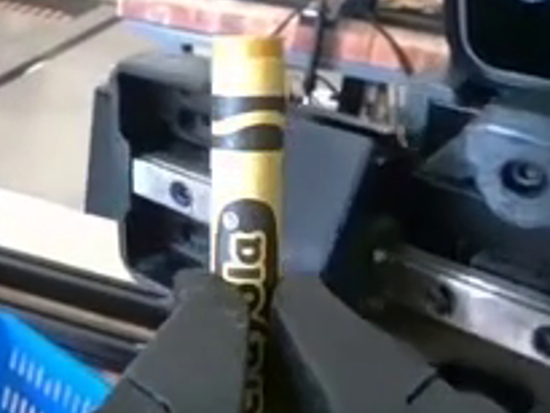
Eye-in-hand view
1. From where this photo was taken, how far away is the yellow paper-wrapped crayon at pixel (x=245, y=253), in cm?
Estimated at 10.2 cm.
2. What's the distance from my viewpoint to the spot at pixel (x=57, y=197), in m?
The spot at pixel (x=57, y=197) sits about 2.621 m away.
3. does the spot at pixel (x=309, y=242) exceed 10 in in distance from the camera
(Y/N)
N
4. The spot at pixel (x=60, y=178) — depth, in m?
2.744 m, roughly.
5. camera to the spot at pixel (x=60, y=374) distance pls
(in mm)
445 mm or so.
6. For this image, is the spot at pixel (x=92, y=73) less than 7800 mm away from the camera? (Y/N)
Y
